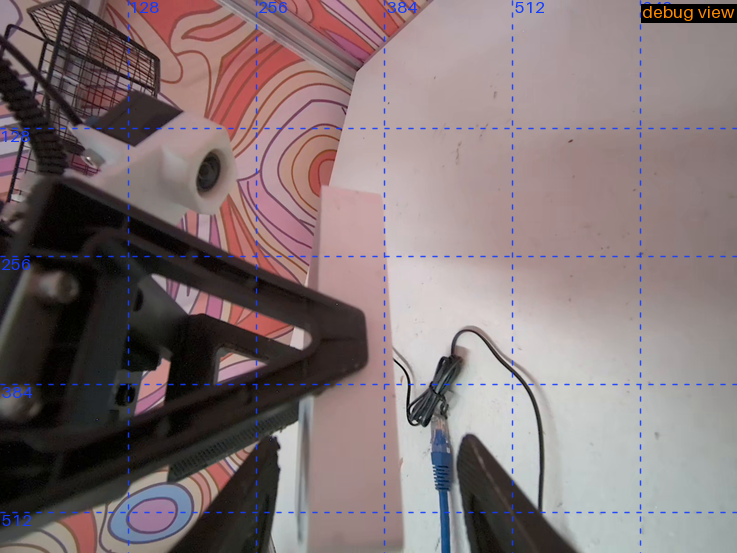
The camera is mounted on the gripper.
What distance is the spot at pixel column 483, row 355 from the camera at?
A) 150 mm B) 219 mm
B)
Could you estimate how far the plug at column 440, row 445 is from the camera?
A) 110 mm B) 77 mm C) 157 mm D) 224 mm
D)
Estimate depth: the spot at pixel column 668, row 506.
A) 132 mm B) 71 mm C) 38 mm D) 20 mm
A)
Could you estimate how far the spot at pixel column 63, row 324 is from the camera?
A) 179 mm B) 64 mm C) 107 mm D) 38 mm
B)
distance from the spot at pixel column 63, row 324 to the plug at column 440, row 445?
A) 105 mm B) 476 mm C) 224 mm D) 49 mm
C)
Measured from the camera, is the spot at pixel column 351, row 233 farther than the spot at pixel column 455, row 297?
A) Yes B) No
B)
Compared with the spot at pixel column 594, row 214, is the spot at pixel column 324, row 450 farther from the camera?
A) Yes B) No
B)
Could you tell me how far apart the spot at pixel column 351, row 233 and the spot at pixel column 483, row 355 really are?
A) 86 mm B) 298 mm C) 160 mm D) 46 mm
C)
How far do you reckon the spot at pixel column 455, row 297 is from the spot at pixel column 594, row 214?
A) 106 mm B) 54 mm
A)
